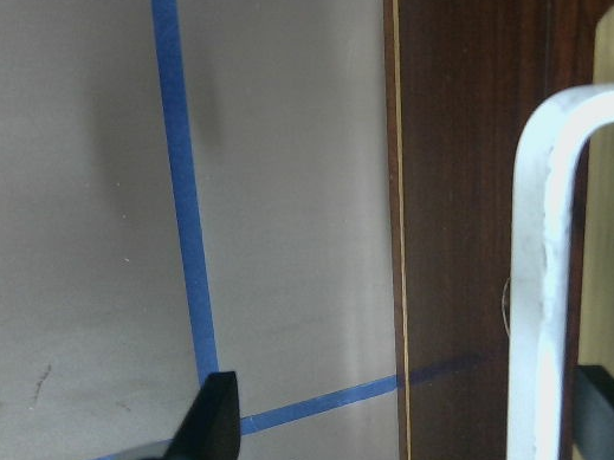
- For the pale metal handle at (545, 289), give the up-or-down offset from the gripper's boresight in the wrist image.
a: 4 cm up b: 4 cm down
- a
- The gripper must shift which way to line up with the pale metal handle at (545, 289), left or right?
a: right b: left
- a
